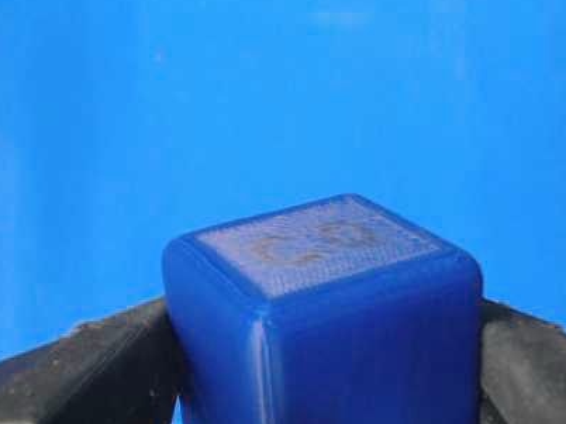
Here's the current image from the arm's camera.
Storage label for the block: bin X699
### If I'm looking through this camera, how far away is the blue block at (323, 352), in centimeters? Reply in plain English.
I'd estimate 11.7 centimeters.

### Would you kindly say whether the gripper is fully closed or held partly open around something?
Partly open, around something

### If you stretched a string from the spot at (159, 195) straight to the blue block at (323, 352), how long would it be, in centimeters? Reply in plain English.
About 33.1 centimeters, straight-line.

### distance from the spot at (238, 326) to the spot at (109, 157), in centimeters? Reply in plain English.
Looks like 34.2 centimeters.

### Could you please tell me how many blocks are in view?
There is one block in view.

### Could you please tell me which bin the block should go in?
Bin X699

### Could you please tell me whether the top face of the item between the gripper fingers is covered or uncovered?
Uncovered

